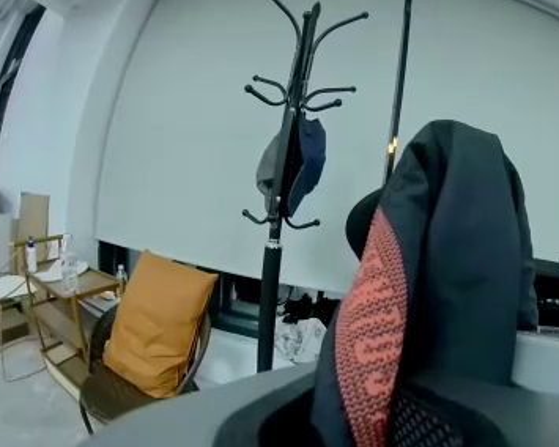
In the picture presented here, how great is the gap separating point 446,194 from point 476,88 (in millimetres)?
1190

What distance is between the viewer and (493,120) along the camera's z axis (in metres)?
0.728

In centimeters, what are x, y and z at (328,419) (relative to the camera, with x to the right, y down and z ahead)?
(1.3, 7.0, 6.8)

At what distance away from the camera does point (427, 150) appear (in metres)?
0.099

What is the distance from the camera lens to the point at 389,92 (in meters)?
0.899

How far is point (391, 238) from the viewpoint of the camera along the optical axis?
0.085 metres

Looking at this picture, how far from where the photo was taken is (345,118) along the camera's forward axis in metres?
0.963

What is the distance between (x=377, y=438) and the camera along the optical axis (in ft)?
0.204

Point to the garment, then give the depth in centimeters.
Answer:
[430, 301], 8.3 centimeters

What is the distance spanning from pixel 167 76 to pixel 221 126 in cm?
58.0

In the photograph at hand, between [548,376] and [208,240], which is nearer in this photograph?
[548,376]

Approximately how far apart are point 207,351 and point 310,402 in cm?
121.8

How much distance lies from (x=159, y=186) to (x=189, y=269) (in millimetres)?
566

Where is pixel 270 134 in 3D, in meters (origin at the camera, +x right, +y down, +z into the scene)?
(-0.053, -0.403, 1.082)

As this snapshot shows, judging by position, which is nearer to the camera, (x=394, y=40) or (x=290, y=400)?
(x=290, y=400)

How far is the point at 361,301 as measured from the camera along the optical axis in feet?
0.248

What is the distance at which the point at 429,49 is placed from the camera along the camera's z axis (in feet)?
2.742

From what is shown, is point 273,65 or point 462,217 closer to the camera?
point 462,217
